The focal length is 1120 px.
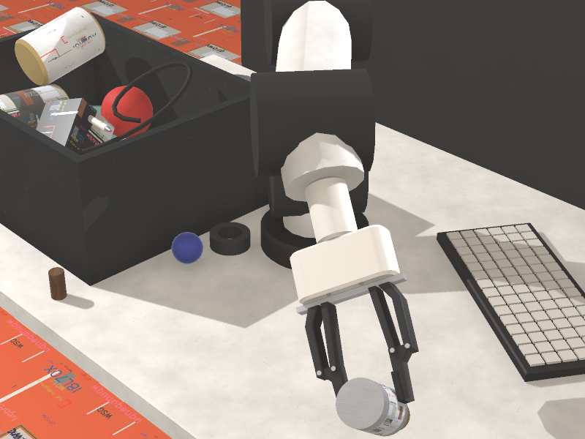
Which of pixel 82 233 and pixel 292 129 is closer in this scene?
pixel 292 129

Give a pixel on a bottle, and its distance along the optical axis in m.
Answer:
(371, 407), 0.984 m

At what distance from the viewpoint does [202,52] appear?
151.55 inches

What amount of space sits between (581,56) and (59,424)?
123.7 cm

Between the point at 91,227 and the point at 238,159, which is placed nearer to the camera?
the point at 91,227

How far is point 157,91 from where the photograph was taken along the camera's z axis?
1630mm

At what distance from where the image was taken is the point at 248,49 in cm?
206.1

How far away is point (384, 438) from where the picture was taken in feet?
3.718

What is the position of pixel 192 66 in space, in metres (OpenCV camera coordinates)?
(-0.138, -0.211, 1.546)

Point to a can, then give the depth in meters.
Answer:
[60, 46], 1.560 meters

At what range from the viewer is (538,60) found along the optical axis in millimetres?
1601

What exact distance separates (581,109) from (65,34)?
2.406ft

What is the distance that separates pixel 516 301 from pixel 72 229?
53.8cm

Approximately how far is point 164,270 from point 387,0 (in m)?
0.634

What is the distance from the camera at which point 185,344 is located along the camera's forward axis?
4.154 ft

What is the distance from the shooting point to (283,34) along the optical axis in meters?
1.246

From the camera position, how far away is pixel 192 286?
4.491ft

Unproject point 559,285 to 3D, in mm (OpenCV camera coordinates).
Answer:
(322, 80, 1351)

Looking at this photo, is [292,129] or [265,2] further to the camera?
[265,2]
